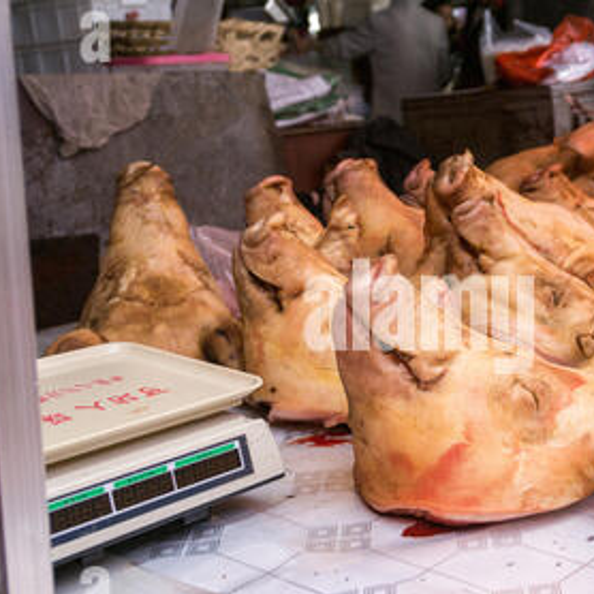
From the viewpoint of this photo, the spot at pixel 498,242 is 1.73 m away.
The actual distance between the scale display screen near 144,490 and the spot at pixel 498,242 is close to 0.57 m.
The additional distance from the camera to the spot at pixel 33,152, beyond the spot at pixel 368,396, is 0.89 m.
In this image, the depth of the scale display screen is roughly 1.39 m.
The camera depth at the spot at pixel 139,571 is 1.40 m.
The vector from the spot at pixel 33,152 to the spot at pixel 139,571 has a length of 1.14 m.
